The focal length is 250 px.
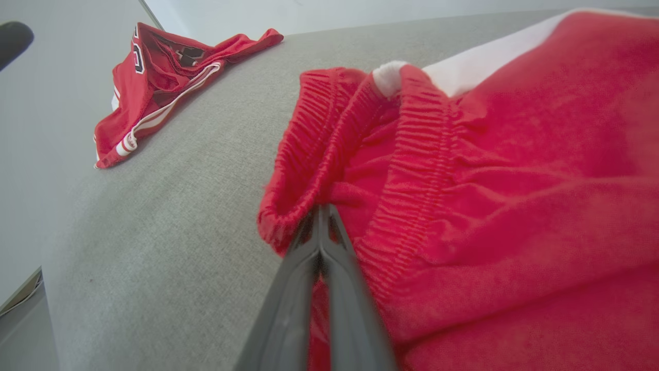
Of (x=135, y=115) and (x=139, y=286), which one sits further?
(x=135, y=115)

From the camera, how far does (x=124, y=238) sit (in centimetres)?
18.1

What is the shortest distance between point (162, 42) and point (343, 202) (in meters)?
0.355

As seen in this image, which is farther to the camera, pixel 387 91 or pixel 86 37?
pixel 86 37

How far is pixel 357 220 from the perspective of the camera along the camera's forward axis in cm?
10.2

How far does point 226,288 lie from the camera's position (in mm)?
121

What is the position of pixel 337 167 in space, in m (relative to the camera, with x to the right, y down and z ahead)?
(0.004, -0.007, 0.111)

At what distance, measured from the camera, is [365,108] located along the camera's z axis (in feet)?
0.381

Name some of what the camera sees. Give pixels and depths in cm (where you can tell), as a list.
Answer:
- jersey (170, 72): 30.2 cm
- garment (489, 155)

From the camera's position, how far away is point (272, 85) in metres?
0.251

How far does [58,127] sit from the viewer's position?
0.682 metres

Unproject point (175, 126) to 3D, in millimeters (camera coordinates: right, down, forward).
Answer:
(-163, -61, 268)

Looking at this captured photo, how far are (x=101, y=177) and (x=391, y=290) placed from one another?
0.331m

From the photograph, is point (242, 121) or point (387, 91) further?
point (242, 121)

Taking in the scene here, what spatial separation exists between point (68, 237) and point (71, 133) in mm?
735

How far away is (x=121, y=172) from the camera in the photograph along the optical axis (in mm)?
255

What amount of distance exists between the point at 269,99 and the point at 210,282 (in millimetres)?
163

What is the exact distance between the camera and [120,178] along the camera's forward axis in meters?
0.247
